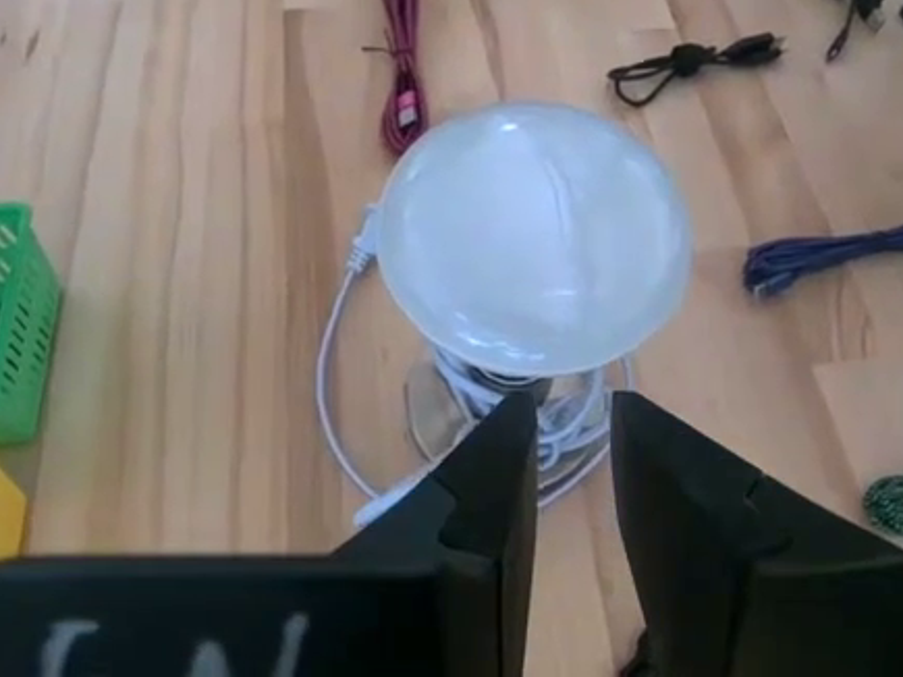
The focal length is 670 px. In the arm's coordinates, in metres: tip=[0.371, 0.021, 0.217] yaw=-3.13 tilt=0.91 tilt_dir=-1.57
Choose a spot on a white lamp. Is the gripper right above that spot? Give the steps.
White lamp: at (532, 241)
Going straight down, the gripper lands at: (535, 617)
Gap right in the picture ≈ -0.005 m
Gap up in the picture ≈ 0.075 m
Picture right, in the arm's axes = (cos(yaw), sin(yaw)) = (cos(-3.13), sin(-3.13)) = (-1.000, -0.012)
Picture up, in the arm's axes = (-sin(yaw), cos(yaw)) = (0.012, -1.000)
Move = gap right × picture right + gap up × picture up = -0.005 × (-1.000, -0.012) + 0.075 × (0.012, -1.000) = (0.006, -0.075) m
Target = tip + move = (0.371, 0.021) + (0.006, -0.075) = (0.377, -0.054) m
Distance to move = √(0.006² + (-0.075)²) = 0.075 m
Lined up (within 0.02 m)? 0.075 ≥ 0.02, so no
